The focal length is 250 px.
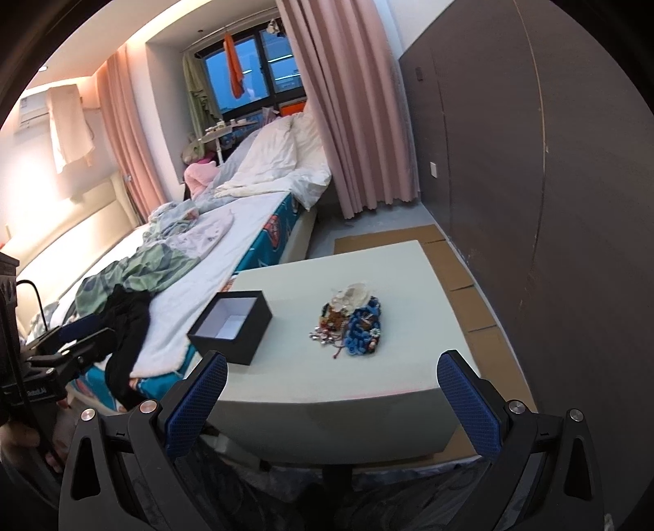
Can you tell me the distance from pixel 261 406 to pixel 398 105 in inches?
73.53

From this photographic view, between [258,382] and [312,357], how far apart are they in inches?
3.38

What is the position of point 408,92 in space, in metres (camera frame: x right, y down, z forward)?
(0.547, -1.328, 1.340)

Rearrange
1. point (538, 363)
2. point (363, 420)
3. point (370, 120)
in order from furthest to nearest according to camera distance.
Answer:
1. point (370, 120)
2. point (538, 363)
3. point (363, 420)

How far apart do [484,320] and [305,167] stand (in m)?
1.451

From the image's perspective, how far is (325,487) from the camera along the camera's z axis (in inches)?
19.11

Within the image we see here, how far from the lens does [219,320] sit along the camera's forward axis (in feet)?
1.448

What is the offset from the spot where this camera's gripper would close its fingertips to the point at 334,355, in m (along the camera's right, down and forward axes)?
(0.004, 0.068, 0.215)

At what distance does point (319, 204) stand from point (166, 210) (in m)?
1.160

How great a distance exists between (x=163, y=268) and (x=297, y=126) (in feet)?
5.270

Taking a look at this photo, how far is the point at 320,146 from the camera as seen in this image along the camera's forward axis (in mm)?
1684

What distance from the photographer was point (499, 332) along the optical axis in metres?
0.770

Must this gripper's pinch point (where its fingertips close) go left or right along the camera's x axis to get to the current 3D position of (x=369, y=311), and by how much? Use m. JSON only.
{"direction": "right", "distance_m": 0.055}

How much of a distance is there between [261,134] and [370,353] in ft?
6.551

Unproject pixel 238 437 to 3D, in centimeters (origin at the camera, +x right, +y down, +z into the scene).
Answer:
(-18.2, 30.7, 40.4)

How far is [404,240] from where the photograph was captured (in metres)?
1.464

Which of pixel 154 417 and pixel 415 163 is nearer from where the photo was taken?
pixel 154 417

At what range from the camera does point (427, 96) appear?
1049 mm

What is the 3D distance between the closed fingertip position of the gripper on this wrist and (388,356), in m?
0.214

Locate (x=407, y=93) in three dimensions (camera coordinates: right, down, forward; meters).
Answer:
(0.547, -1.330, 1.362)

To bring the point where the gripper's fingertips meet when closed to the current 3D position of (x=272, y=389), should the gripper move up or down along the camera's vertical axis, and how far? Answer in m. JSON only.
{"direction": "down", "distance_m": 0.111}

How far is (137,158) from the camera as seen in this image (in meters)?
1.632

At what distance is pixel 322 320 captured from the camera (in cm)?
40.5

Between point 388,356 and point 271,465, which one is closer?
point 388,356

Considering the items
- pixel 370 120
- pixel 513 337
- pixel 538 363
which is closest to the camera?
pixel 538 363

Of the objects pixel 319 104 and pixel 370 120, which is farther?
pixel 370 120

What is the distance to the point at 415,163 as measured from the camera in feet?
5.539
